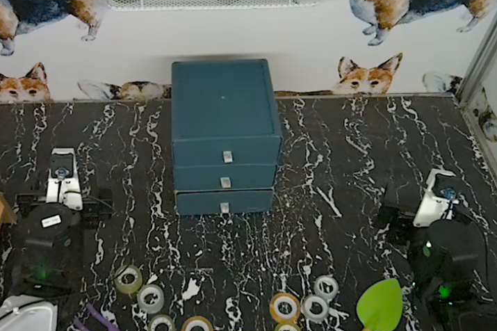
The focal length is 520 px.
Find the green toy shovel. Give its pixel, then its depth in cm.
(379, 309), 91.4 cm
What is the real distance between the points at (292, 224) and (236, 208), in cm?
11.7
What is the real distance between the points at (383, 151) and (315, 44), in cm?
28.3
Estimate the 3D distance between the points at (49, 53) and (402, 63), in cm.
81.4
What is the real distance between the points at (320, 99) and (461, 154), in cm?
33.2
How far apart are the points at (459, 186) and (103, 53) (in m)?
0.815
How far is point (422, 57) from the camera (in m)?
1.201
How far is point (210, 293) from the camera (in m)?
0.930
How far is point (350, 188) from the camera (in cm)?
108.0
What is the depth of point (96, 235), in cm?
101.0
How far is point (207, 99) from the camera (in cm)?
93.3
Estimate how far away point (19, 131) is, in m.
1.184
